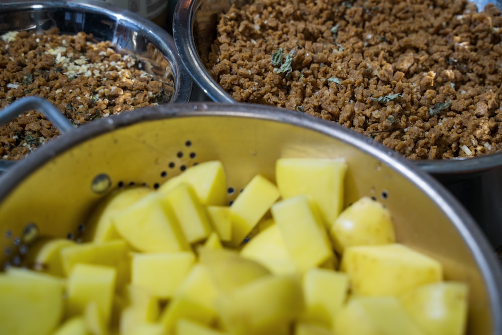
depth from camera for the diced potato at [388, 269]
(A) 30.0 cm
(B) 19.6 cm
A
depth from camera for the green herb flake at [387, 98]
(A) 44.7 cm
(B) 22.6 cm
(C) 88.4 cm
A
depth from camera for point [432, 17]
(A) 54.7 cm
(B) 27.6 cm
A
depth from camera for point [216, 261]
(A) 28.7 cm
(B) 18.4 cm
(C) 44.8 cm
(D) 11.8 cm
A
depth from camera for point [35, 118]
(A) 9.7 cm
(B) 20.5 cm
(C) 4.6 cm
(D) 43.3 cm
D
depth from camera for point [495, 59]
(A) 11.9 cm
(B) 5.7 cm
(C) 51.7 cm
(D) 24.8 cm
C
